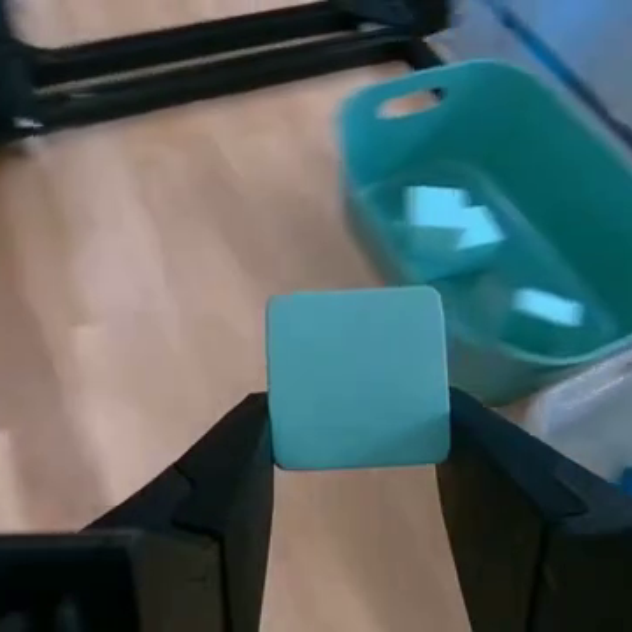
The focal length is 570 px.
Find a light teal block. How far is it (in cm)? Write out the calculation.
Pixel: (359, 387)
Edges: (269, 383), (447, 374)
Size in the image = √((447 − 269)² + (383 − 374)²) = 178 px
True size ≈ 2.9 cm
Depth = focal length × true size / size in the image = 570 × 2.9 / 178 = 9.3 cm
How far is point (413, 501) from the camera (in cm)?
28.9
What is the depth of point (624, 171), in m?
0.32
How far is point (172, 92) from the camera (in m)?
0.43
